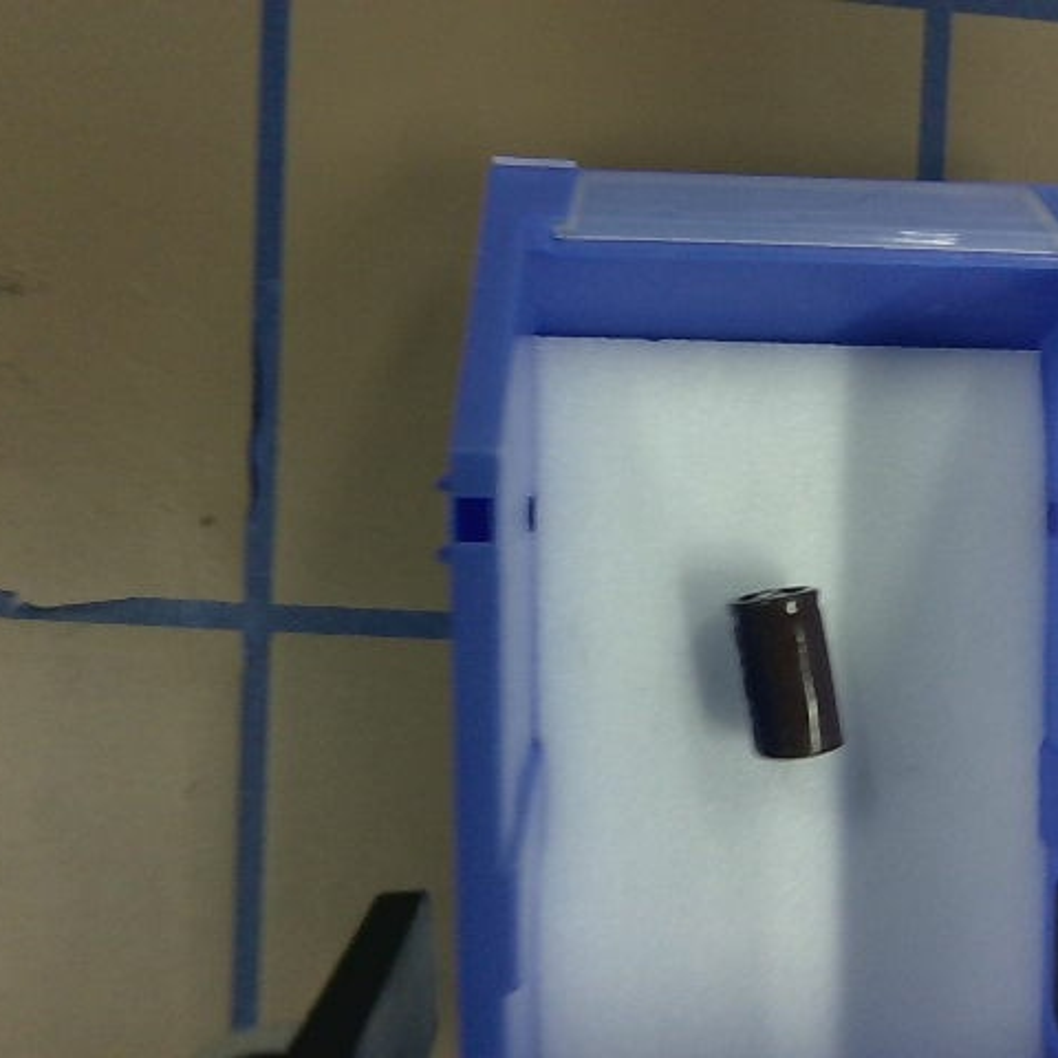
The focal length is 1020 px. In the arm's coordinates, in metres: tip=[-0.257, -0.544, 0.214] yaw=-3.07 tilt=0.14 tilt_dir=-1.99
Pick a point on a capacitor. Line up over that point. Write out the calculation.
Capacitor: pixel (787, 677)
Spot straight below the gripper: (659, 712)
Error right in the image ~ 0.040 m
Error up in the image ~ 0.014 m
Image right, in the arm's axes = (cos(yaw), sin(yaw)) = (cos(-3.07), sin(-3.07)) = (-0.997, -0.072)
Image up, in the arm's axes = (-sin(yaw), cos(yaw)) = (0.072, -0.997)
Move = error right * image right + error up * image up = 0.040 * (-0.997, -0.072) + 0.014 * (0.072, -0.997) = (-0.039, -0.017) m
Goal = tip + move = (-0.257, -0.544) + (-0.039, -0.017) = (-0.296, -0.561) m
Length of the move = sqrt((-0.039)**2 + (-0.017)**2) = 0.043 m
Lined up to begin with (within 0.02 m)? 0.043 >= 0.02, so no
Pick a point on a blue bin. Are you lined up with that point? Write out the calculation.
Blue bin: pixel (481, 574)
Spot straight below the gripper: (659, 712)
Error right in the image ~ -0.050 m
Error up in the image ~ 0.051 m
Image right, in the arm's axes = (cos(yaw), sin(yaw)) = (cos(-3.07), sin(-3.07)) = (-0.997, -0.072)
Image up, in the arm's axes = (-sin(yaw), cos(yaw)) = (0.072, -0.997)
Move = error right * image right + error up * image up = -0.050 * (-0.997, -0.072) + 0.051 * (0.072, -0.997) = (0.054, -0.047) m
Goal = tip + move = (-0.257, -0.544) + (0.054, -0.047) = (-0.203, -0.591) m
Length of the move = sqrt(0.054**2 + (-0.047)**2) = 0.072 m
Lined up (within 0.02 m)? 0.072 >= 0.02, so no
